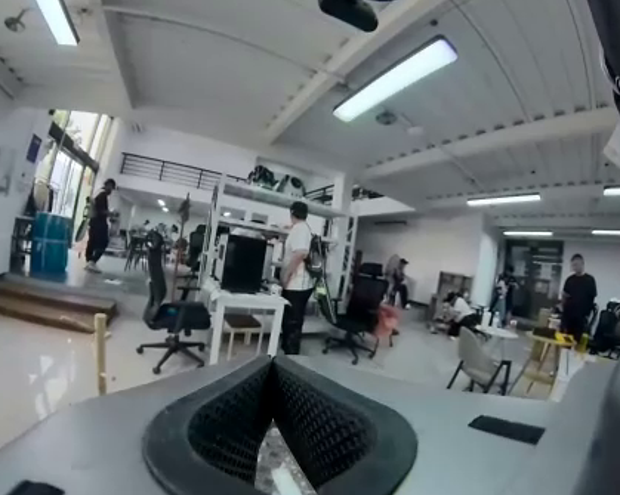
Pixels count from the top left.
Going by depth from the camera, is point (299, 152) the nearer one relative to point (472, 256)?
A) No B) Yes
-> B
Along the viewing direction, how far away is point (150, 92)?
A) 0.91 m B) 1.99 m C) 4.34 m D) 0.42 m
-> B
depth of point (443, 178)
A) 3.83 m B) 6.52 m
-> A
